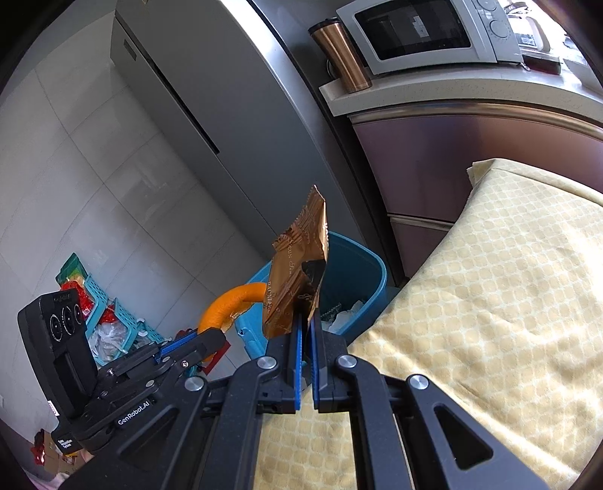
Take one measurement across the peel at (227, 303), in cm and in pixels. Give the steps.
Real size ≈ 2.0 cm
Endpoints: (221, 295), (237, 315)
Apparent size = √((237 − 221)² + (315 − 295)²) = 26 px
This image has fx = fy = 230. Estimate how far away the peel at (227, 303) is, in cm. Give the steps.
Distance = focal length × real size / apparent size = 230 × 2.0 / 26 = 17.7 cm
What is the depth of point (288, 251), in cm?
14.0
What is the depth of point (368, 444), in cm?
4.3
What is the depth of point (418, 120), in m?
0.36
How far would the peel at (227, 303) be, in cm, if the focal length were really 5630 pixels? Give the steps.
Distance = focal length × real size / apparent size = 5630 × 2.0 / 26 = 433.1 cm
